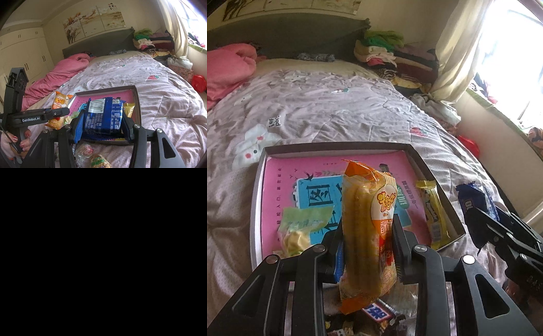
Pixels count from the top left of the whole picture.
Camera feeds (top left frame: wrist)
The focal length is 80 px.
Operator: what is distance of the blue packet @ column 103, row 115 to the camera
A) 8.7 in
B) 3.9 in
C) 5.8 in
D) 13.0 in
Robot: B) 3.9 in
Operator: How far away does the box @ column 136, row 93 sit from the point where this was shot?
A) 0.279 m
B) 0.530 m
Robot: A) 0.279 m
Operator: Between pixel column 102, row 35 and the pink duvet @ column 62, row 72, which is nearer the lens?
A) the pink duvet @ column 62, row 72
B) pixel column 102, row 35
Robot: A) the pink duvet @ column 62, row 72
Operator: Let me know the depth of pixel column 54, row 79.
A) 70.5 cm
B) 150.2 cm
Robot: A) 70.5 cm
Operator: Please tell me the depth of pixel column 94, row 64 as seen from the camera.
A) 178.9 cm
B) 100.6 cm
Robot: B) 100.6 cm
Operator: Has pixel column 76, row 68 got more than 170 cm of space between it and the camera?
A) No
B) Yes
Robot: A) No
